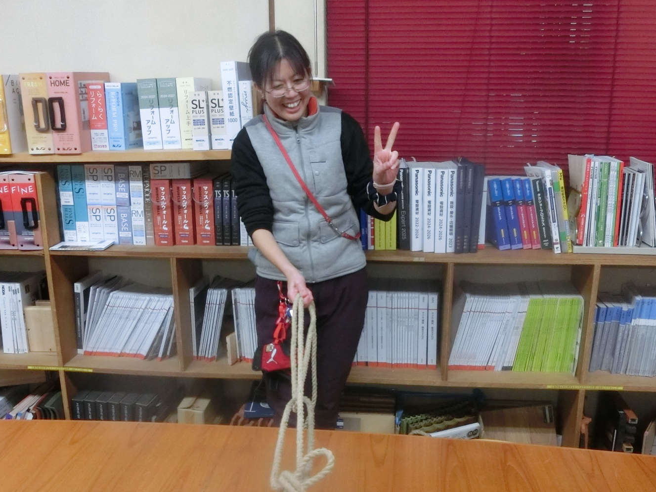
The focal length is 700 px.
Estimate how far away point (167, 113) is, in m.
2.547
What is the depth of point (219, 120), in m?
2.514
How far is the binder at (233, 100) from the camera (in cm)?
253.5
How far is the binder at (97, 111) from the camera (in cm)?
267.0
